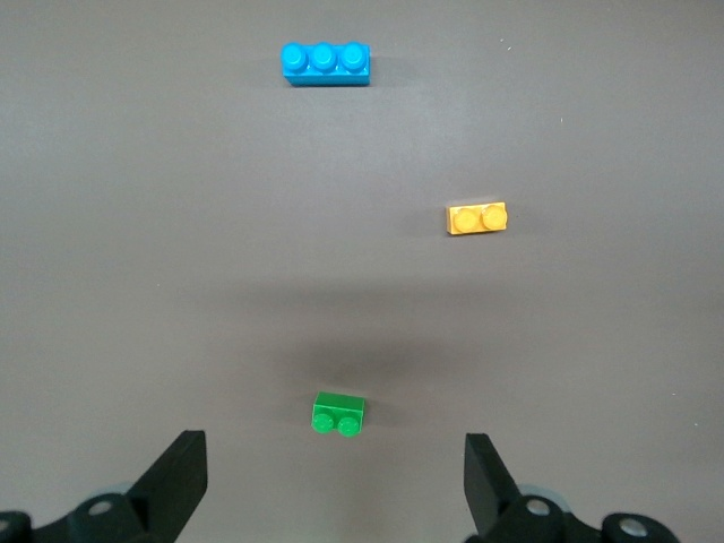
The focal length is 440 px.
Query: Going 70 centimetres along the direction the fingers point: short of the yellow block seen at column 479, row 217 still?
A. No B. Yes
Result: A. No
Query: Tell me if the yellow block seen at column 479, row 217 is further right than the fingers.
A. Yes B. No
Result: A. Yes
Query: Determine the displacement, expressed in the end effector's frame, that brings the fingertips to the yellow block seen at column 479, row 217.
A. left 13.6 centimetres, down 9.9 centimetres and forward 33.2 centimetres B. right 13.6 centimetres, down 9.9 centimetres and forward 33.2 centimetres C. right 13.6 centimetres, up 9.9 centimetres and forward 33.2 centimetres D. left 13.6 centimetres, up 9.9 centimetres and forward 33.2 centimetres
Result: C. right 13.6 centimetres, up 9.9 centimetres and forward 33.2 centimetres
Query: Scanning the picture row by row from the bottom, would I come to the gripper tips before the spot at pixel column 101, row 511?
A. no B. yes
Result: A. no
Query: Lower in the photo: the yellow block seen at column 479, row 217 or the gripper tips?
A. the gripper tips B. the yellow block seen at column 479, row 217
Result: A. the gripper tips
